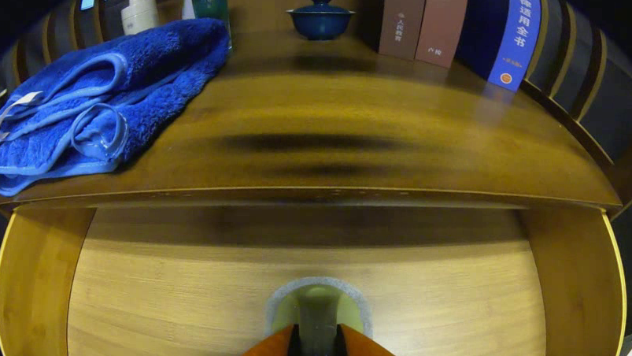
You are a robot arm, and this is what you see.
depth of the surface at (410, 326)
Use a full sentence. From the viewpoint of this photo, the surface at (410, 326) is 0.148m away.
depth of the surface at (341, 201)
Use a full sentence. From the viewpoint of this photo, the surface at (341, 201) is 0.092m away.
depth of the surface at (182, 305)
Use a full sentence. From the viewpoint of this photo, the surface at (182, 305) is 0.156m away.
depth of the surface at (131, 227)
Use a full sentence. From the viewpoint of this photo, the surface at (131, 227) is 0.206m away.
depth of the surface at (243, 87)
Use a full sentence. From the viewpoint of this photo, the surface at (243, 87) is 0.154m away.
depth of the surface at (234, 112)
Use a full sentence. From the viewpoint of this photo, the surface at (234, 112) is 0.130m away.
